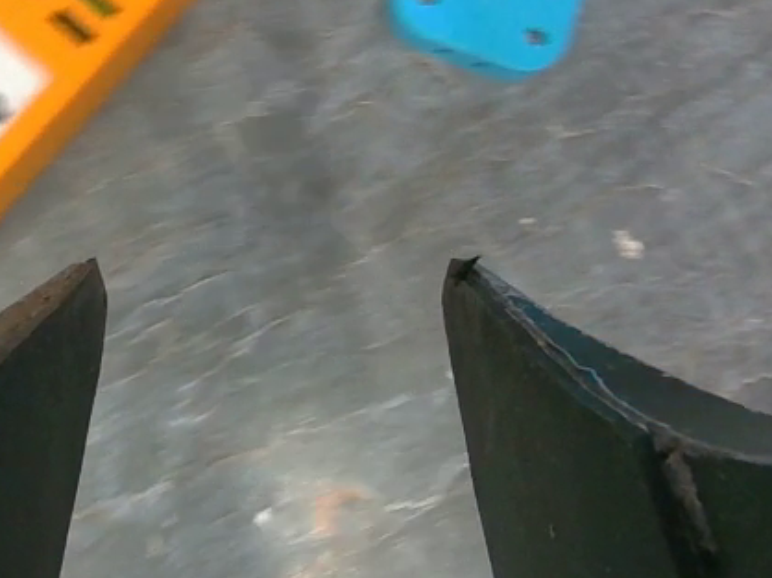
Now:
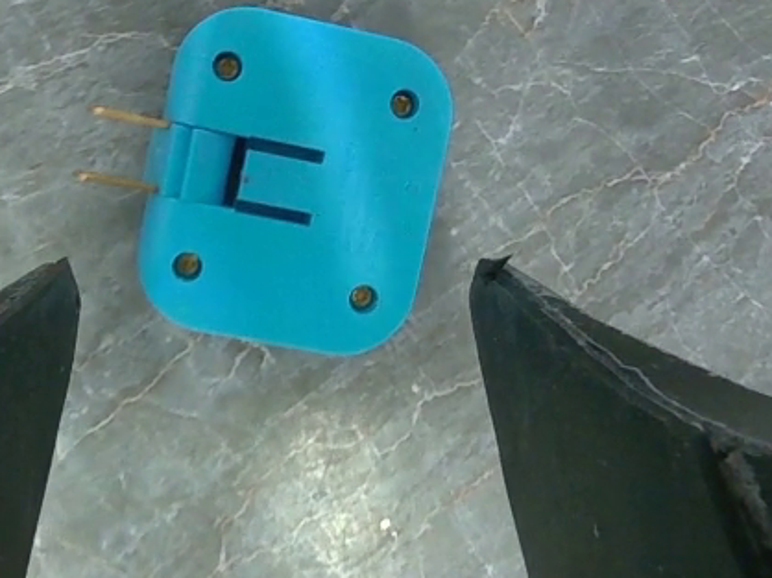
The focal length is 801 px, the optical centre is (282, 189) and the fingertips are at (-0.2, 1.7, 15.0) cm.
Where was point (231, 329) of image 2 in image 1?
[453, 40]
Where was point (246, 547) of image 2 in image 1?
[430, 221]
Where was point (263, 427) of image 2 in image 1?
[451, 136]
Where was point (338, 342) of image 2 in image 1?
[519, 61]
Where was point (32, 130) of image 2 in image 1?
out of view
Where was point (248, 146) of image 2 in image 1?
out of view
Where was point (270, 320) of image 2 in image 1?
[477, 39]
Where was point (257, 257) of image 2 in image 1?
out of view
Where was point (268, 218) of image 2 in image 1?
out of view
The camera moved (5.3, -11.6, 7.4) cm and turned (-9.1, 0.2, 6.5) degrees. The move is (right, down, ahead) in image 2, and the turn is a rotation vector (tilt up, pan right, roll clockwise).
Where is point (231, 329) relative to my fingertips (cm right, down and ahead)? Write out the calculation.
Match in image 1: (453, 40)
Lens distortion: small
Corrected for the turn = (453, 40) rotated by (9.1, -0.2, -6.5) degrees = (432, -116)
Parallax in y = -116 - 329 = -445 px
Pixels from centre = -116 - 189 = -305 px
Depth = (focal length × move down - pixels from centre × move ahead) / parallax = (801 × (-11.6) - (-305) × 7.4) / (-445) = (-9291.6 - (-2257)) / (-445) = -7034.6 / (-445) = 15.8 cm
Right of the camera = (x - centre x) × depth / focal length = (231 - 282) × 15.8 / 801 = -1.0 cm
Down from the camera = (y - centre y) × depth / focal length = (329 - 189) × 15.8 / 801 = 2.8 cm
Offset = (right, down, depth) - fingertips = (-1.0, 2.8, 15.8) - (-0.2, 1.7, 15.0) = (-0.8, 1.1, 0.8) cm
Is that point where the fingertips would close? maybe
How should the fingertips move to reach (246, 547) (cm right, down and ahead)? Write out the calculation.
Match in image 1: (430, 221)
Lens distortion: small
Corrected for the turn = (430, 221) rotated by (9.1, -0.2, -6.5) degrees = (424, 77)
Parallax in y = 77 - 547 = -470 px
Pixels from centre = 77 - 189 = -112 px
Depth = (focal length × move down - pixels from centre × move ahead) / parallax = (801 × (-11.6) - (-112) × 7.4) / (-470) = (-9291.6 - (-828.8)) / (-470) = -8462.8 / (-470) = 18.0 cm
Right of the camera = (x - centre x) × depth / focal length = (246 - 282) × 18.0 / 801 = -0.8 cm
Down from the camera = (y - centre y) × depth / focal length = (547 - 189) × 18.0 / 801 = 8.0 cm
Offset = (right, down, depth) - fingertips = (-0.8, 8.0, 18.0) - (-0.2, 1.7, 15.0) = (-0.6, 6.3, 3.0) cm
Is that point where the fingertips would close? no
